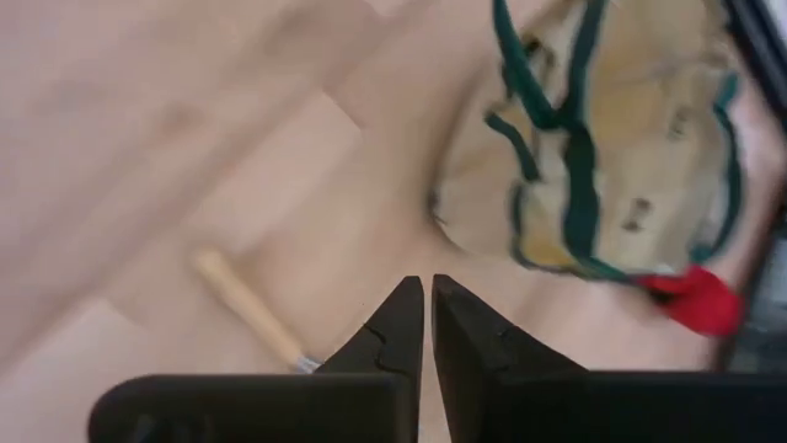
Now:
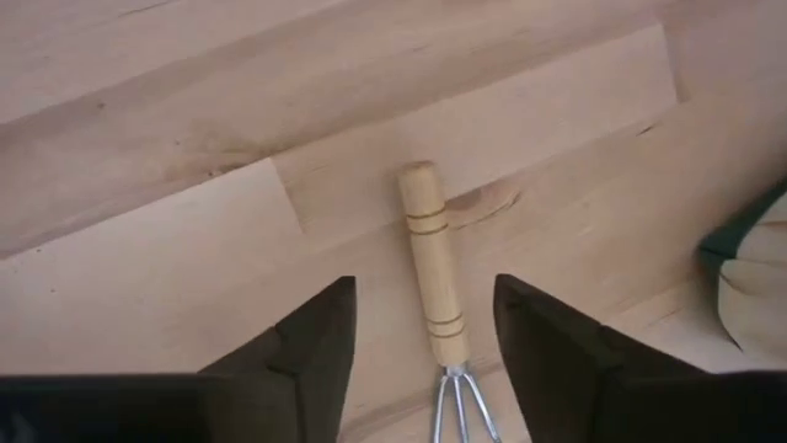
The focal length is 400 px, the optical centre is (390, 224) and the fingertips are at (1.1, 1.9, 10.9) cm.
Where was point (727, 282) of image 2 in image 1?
[442, 222]
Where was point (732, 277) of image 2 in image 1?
[442, 217]
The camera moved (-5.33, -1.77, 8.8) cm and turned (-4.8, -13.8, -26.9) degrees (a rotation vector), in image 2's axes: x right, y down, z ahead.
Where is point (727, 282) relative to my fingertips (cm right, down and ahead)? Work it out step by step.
In image 1: (442, 222)
Lens distortion: small
Without the rotation = (442, 222) rotated by (4.8, 13.8, 26.9) degrees = (545, 237)
Parallax in x = 545 - 727 = -182 px
Pixels from centre = 545 - 390 = 155 px
Depth = (focal length * move right - pixels from centre * move ahead) / parallax = (400 * (-5.33) - 155 * 8.8) / (-182) = (-2132 - 1364) / (-182) = -3496 / (-182) = 19.2 cm
Right of the camera ~ 16.4 cm
Down from the camera ~ 2.8 cm
From the fingertips = (right, down, depth) - fingertips = (16.4, 2.8, 19.2) - (1.1, 1.9, 10.9) = (15.3, 0.9, 8.3) cm
Would closing now pinch that exact spot? no
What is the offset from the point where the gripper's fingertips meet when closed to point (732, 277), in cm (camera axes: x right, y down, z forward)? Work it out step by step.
In image 1: (442, 217)
Lens distortion: small
Without the rotation = (442, 217) rotated by (4.8, 13.8, 26.9) degrees = (547, 232)
Parallax in x = 547 - 732 = -185 px
Pixels from centre = 547 - 390 = 157 px
Depth = (focal length * move right - pixels from centre * move ahead) / parallax = (400 * (-5.33) - 157 * 8.8) / (-185) = (-2132 - 1381.6) / (-185) = -3513.6 / (-185) = 19.0 cm
Right of the camera ~ 16.5 cm
Down from the camera ~ 2.5 cm
From the fingertips = (right, down, depth) - fingertips = (16.5, 2.5, 19.0) - (1.1, 1.9, 10.9) = (15.4, 0.6, 8.1) cm
Would closing now pinch that exact spot? no
